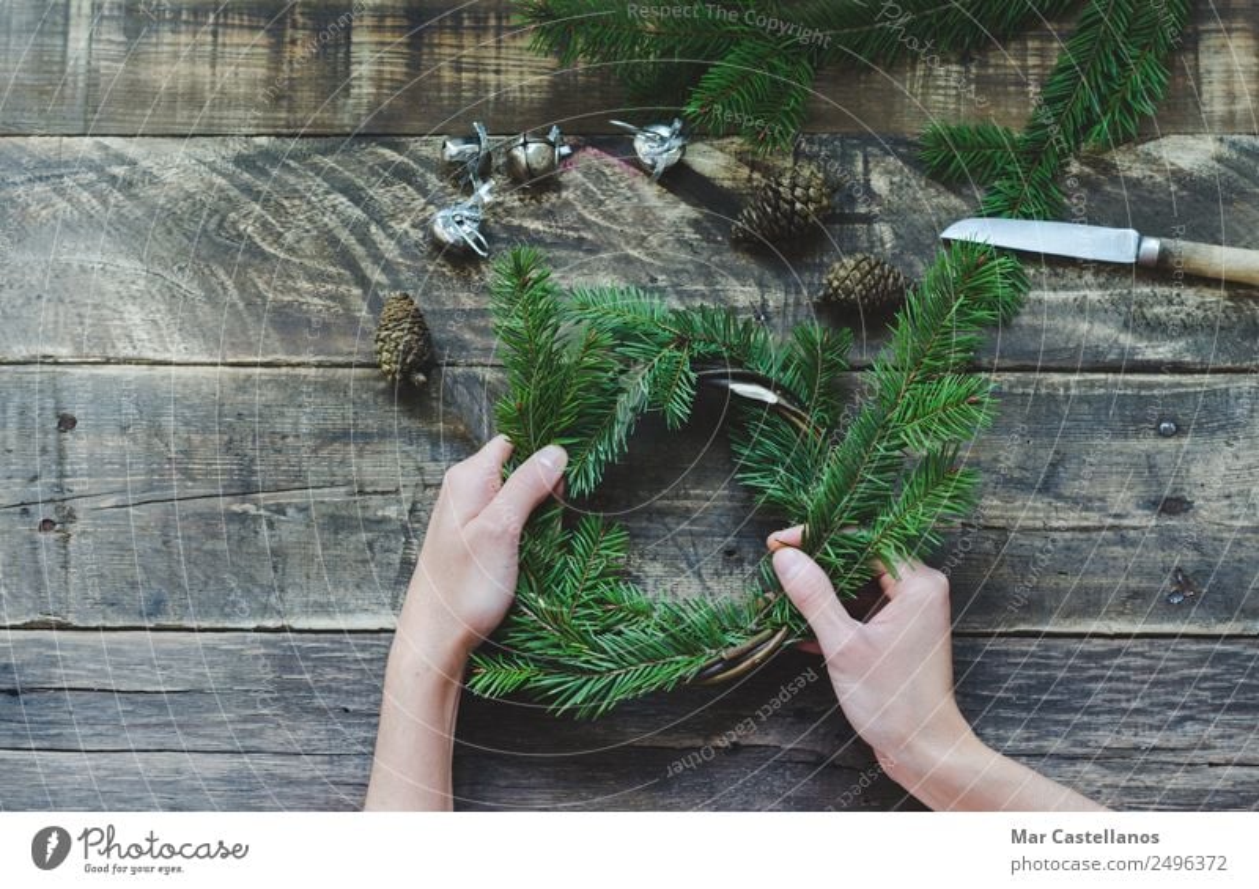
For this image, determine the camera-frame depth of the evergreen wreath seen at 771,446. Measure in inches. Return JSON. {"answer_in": 33.9}
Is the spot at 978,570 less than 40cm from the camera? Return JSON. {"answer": false}
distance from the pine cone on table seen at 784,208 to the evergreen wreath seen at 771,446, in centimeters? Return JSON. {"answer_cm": 12.8}
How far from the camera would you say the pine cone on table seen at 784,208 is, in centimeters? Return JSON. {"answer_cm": 88.2}
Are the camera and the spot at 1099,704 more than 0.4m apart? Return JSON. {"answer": true}
